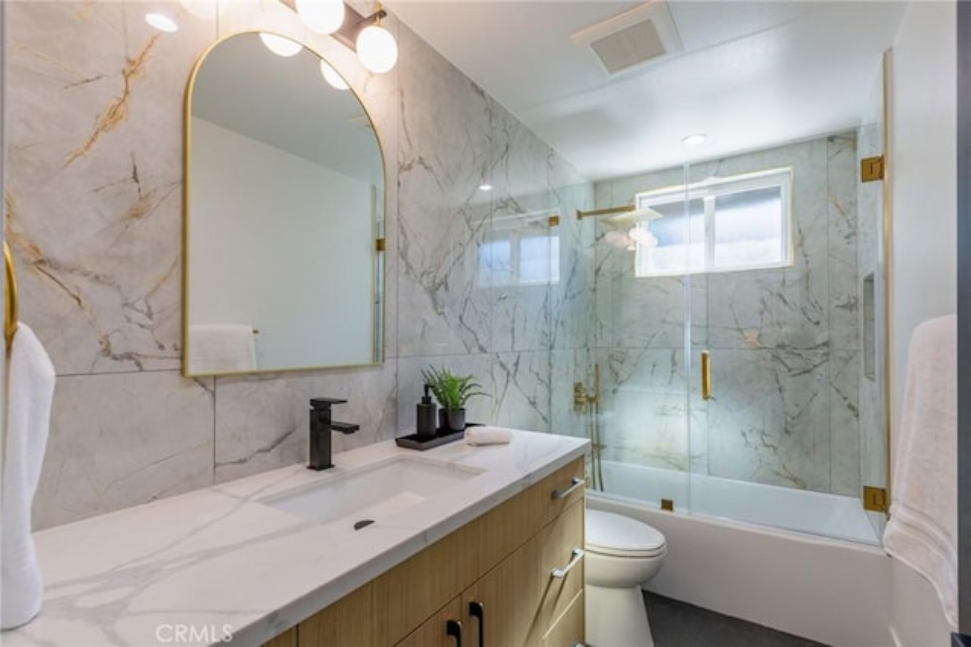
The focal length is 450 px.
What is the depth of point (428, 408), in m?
1.525
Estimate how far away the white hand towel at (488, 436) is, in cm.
151.8
